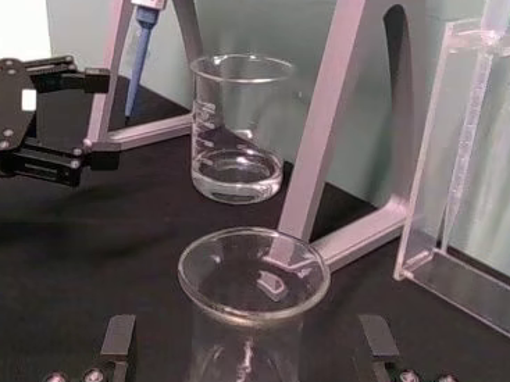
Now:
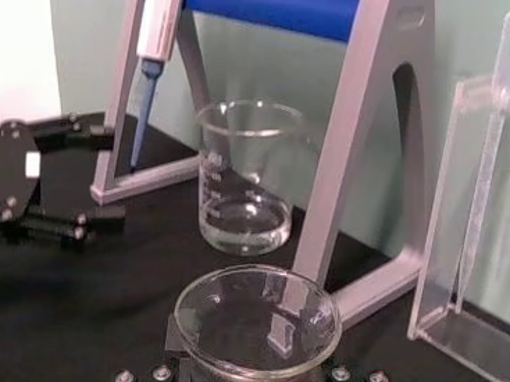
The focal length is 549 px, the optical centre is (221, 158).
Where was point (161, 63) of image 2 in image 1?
[156, 11]
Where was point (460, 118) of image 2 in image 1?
[449, 58]
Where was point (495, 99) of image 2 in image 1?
[484, 38]
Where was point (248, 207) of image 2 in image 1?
[239, 159]
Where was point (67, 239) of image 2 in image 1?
[63, 171]
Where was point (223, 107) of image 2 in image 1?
[216, 59]
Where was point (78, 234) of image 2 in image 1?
[74, 164]
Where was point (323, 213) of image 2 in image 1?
[314, 151]
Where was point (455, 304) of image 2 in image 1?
[440, 248]
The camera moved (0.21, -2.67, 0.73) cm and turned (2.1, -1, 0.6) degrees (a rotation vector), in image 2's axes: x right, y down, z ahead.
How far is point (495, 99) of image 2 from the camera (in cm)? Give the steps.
Match in image 1: (484, 38)
Lens distortion: small
With the camera's turn undone = (484, 38) rotated by (-2.1, 1, -0.6) degrees = (493, 55)
Parallax in y = 55 - 99 = -44 px
Pixels from centre = 55 - 158 = -103 px
Depth = (focal length * move down - pixels from centre * move ahead) / parallax = (549 * (-2.67) - (-103) * 0.73) / (-44) = (-1465.83 - (-75.19)) / (-44) = -1390.64 / (-44) = 31.6 cm
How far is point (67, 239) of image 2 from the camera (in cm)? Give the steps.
Match in image 1: (63, 171)
Lens distortion: small
With the camera's turn undone = (63, 171) rotated by (-2.1, 1, -0.6) degrees = (73, 193)
Parallax in y = 193 - 239 = -46 px
Pixels from centre = 193 - 158 = 35 px
Depth = (focal length * move down - pixels from centre * move ahead) / parallax = (549 * (-2.67) - 35 * 0.73) / (-46) = (-1465.83 - 25.55) / (-46) = -1491.38 / (-46) = 32.4 cm
